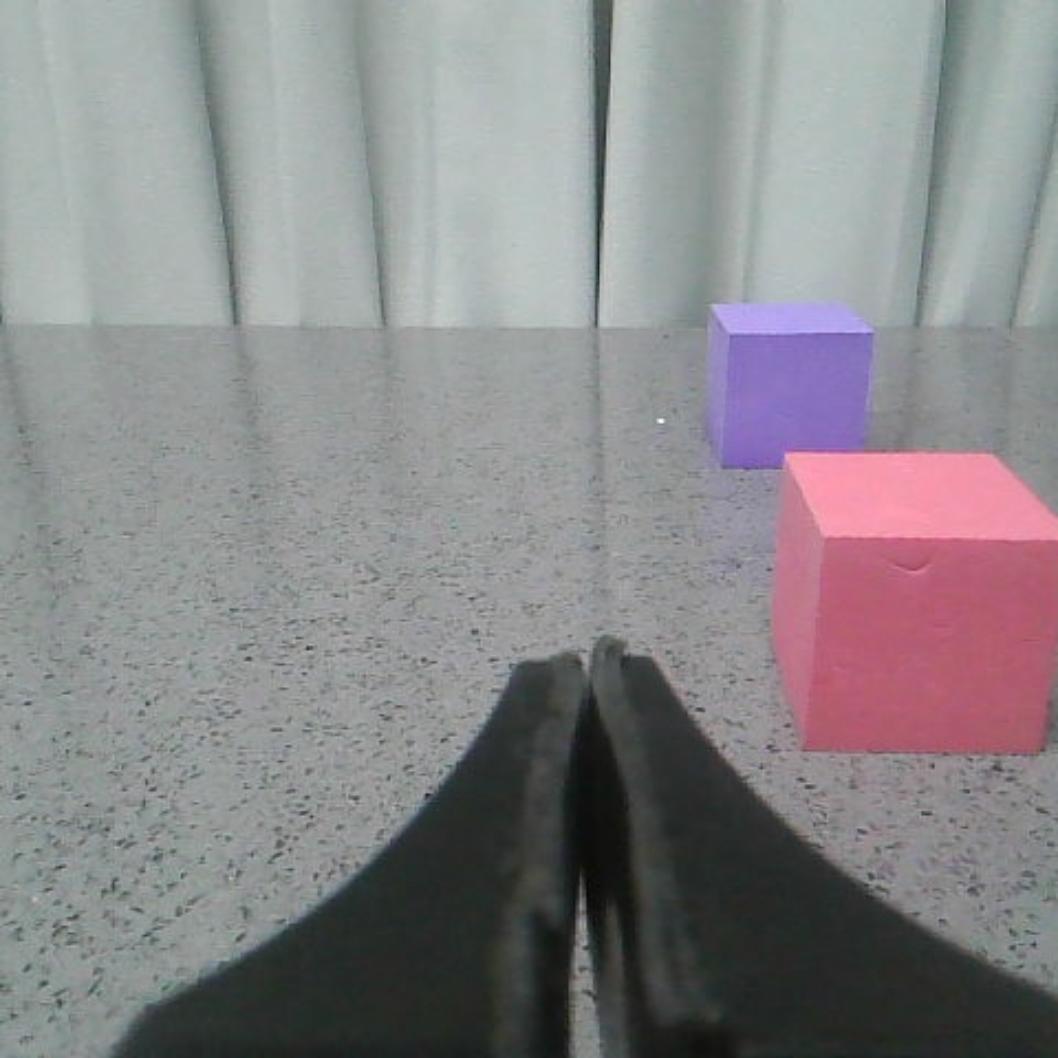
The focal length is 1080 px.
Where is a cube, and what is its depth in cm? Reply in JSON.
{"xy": [922, 567], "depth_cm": 25.6}
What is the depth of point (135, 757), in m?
0.278
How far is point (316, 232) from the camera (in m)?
0.705
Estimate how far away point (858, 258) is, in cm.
70.5
